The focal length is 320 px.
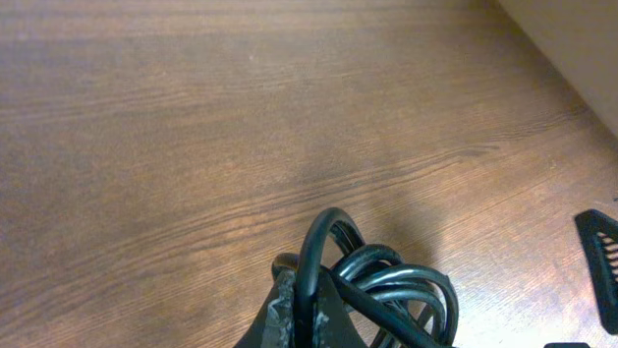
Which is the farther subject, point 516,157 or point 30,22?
point 516,157

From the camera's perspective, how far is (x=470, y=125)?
1.680ft

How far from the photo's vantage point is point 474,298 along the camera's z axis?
14.29 inches

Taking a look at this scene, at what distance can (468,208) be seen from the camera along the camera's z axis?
42.4 centimetres

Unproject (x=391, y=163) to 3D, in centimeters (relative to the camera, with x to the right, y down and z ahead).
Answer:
(10.8, -1.3, 41.5)

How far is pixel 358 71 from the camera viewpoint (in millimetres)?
479

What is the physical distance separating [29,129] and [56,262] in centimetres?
12.9

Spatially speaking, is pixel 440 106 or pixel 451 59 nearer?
pixel 440 106

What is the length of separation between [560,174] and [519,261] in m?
0.227

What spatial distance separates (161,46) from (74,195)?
20.1cm

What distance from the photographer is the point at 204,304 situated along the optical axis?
27.0 cm

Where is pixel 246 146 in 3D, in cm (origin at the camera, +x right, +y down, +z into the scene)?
(-7.0, -3.0, 35.4)

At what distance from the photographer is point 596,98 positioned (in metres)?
0.681

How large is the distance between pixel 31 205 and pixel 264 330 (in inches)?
11.66

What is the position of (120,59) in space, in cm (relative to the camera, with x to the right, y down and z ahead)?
(-20.9, -12.7, 35.2)

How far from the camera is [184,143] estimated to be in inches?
13.06

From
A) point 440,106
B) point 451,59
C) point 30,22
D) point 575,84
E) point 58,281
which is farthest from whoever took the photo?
point 575,84

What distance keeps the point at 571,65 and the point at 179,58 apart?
81.8cm

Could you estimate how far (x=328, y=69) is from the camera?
1.507ft

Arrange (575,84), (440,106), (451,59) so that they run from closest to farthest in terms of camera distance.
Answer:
(440,106) < (451,59) < (575,84)

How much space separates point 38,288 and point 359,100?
394 mm

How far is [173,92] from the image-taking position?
35.5 centimetres

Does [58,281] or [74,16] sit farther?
[74,16]
